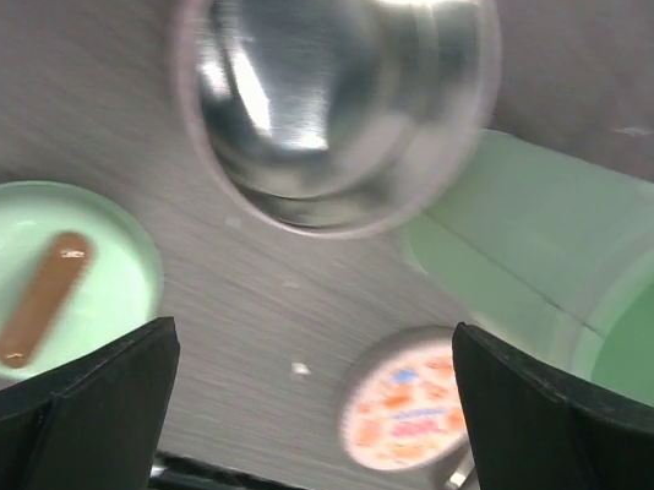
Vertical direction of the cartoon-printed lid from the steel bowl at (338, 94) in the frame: down
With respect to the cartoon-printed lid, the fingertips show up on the left side of the frame.
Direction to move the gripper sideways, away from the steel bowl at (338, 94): left.
